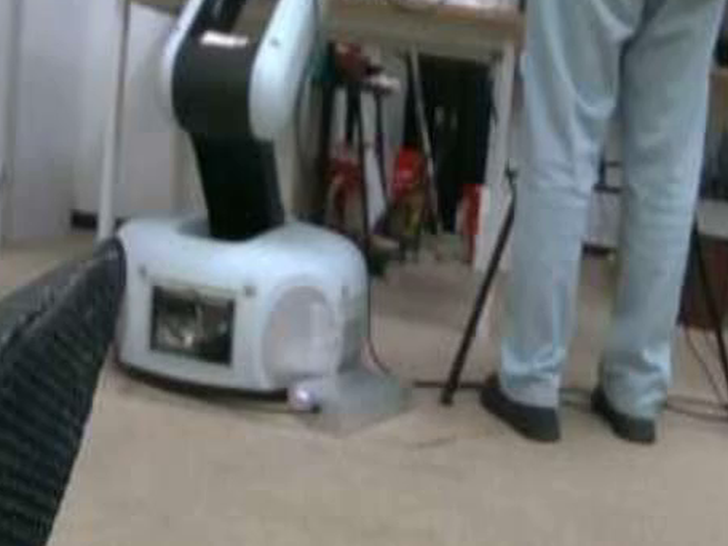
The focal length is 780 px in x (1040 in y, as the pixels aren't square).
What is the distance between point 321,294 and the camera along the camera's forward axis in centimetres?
143.1

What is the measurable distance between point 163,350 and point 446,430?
51.7cm

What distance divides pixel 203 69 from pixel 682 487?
989 mm

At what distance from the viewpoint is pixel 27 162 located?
2304 millimetres

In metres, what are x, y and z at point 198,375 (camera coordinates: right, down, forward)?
(-0.291, 0.136, 1.401)

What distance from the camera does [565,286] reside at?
141.9 cm

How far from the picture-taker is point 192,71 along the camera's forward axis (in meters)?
1.38

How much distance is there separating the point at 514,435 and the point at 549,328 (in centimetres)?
16.0

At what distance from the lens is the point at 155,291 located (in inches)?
55.45

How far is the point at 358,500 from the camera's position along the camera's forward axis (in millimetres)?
1102

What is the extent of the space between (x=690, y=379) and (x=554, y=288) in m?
0.74

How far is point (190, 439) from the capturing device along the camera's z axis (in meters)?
1.21

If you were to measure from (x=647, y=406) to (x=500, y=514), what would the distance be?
483 mm

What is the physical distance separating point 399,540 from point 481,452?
0.35 metres

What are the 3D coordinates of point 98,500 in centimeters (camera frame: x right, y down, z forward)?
(-33.2, 21.3, 99.5)

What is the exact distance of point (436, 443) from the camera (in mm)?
1326

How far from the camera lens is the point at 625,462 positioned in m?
1.38

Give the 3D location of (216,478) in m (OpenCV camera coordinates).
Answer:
(-0.205, 0.215, 1.107)
